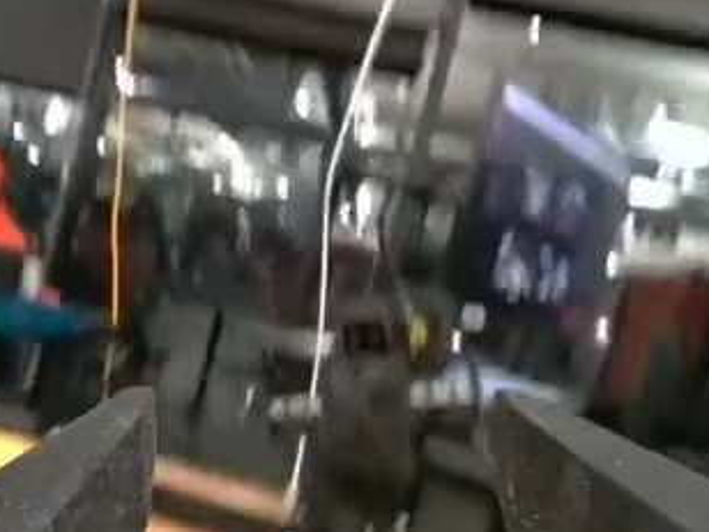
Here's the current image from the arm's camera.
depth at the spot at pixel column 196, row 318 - 341 centimeters.
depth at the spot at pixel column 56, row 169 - 315 centimeters.
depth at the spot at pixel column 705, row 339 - 368 centimeters.
